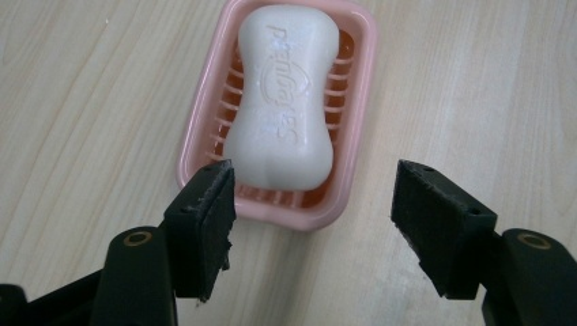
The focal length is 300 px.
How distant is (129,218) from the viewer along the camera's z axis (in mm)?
170

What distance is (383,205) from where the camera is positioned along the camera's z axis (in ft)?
0.547

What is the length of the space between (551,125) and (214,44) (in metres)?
0.198

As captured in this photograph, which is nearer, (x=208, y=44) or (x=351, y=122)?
(x=351, y=122)

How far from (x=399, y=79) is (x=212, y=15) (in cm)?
12.6

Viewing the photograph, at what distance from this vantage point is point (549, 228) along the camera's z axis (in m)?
0.162

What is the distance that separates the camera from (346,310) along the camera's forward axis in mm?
158

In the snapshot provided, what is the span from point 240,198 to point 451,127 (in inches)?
5.08

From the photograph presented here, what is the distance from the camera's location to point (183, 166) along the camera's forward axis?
0.142 m

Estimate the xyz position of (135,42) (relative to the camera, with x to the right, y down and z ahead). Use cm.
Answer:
(-10.0, -7.8, 19.0)

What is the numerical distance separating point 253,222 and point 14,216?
142 mm

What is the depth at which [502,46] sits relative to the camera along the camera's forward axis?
18.1 centimetres

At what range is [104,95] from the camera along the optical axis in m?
0.185

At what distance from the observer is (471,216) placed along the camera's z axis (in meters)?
0.067

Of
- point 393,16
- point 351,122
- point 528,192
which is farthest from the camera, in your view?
point 393,16

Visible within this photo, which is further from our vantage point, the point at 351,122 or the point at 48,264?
the point at 48,264

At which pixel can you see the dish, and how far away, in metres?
[354,102], 0.146 metres

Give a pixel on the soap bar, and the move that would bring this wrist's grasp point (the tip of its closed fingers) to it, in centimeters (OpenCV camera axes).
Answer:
[286,95], offset (-1.1, -3.7, 1.6)

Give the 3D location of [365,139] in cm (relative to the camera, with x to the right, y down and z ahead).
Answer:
(4.5, -1.4, 17.4)
